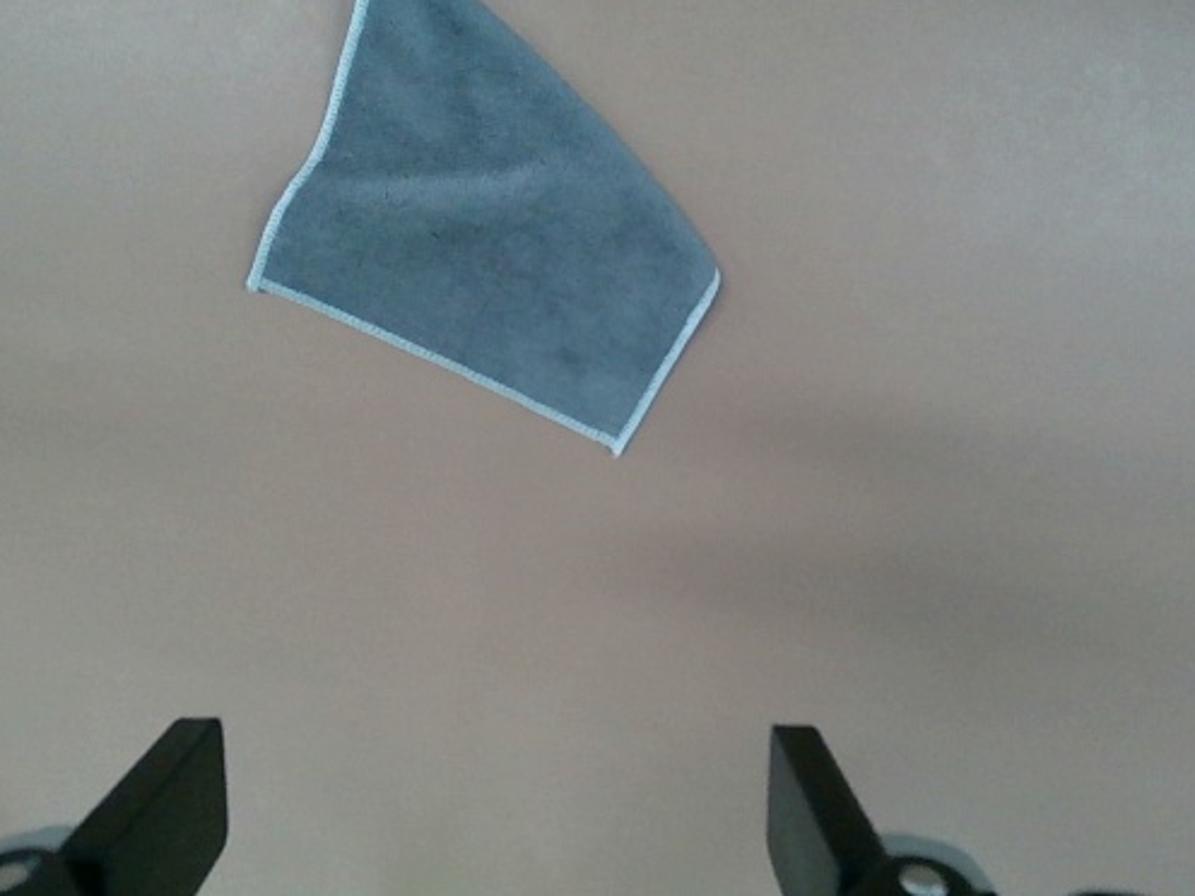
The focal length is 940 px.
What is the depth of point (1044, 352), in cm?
54.9
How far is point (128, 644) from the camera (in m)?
0.599
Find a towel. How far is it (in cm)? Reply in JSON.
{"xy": [478, 222], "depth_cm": 53.0}
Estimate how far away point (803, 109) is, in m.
0.515
